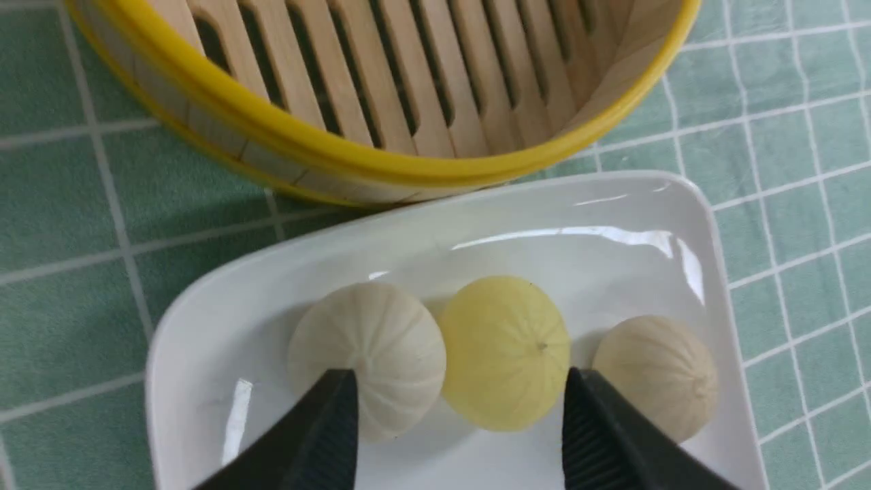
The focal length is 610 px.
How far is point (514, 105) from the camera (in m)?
0.234
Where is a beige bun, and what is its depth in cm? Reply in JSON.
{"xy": [656, 373], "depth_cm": 23.2}
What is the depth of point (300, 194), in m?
0.211
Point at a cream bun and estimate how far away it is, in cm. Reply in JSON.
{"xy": [367, 354], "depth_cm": 18.1}
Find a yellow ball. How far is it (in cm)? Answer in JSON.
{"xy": [506, 350], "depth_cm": 20.2}
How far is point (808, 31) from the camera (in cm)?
35.1
